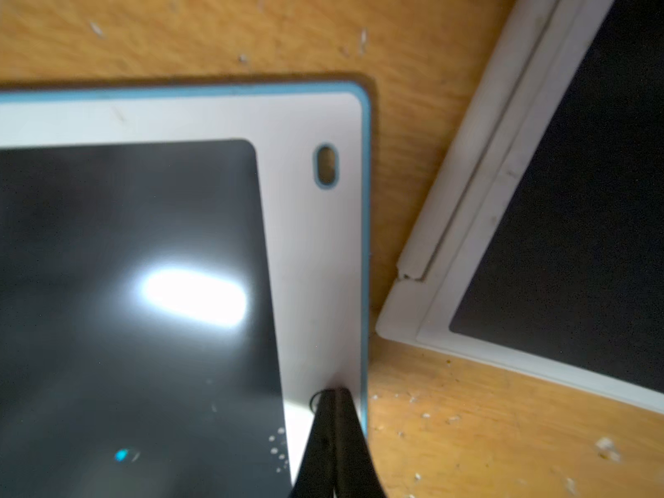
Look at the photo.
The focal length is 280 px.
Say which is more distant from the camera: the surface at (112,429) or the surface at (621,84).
surface at (112,429)
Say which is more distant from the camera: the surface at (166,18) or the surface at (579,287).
surface at (579,287)
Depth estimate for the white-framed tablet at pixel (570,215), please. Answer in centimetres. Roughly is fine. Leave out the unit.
8
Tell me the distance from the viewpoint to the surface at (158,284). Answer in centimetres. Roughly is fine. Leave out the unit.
8
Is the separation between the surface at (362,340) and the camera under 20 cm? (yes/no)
yes
